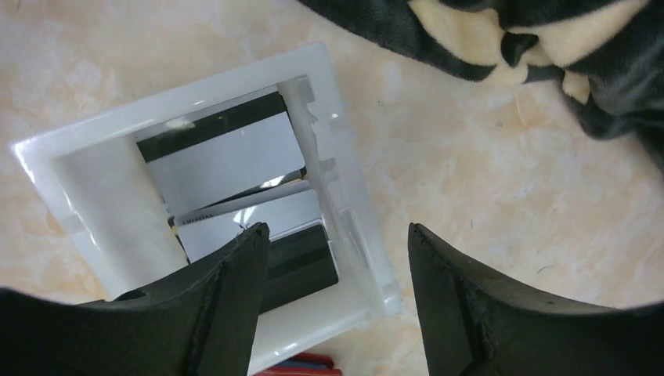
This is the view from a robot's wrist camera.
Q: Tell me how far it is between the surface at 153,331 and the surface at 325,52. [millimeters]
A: 115 mm.
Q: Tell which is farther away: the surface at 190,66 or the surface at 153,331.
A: The surface at 190,66.
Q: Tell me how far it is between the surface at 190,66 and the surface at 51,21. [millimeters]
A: 68 mm.
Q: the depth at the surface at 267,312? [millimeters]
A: 234 mm.
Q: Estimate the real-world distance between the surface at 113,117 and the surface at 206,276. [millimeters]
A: 84 mm.
